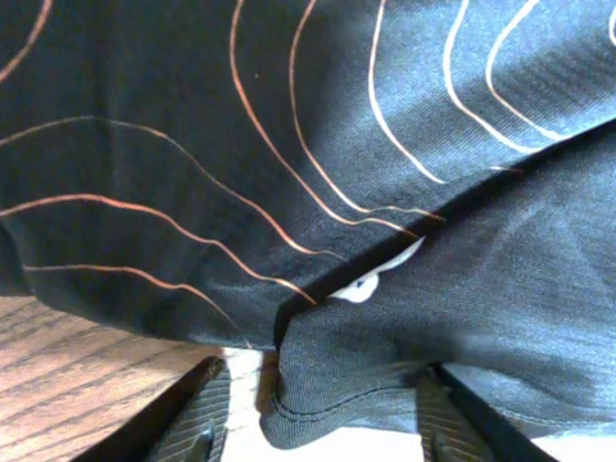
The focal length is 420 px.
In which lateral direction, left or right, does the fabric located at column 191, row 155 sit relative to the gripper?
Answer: left
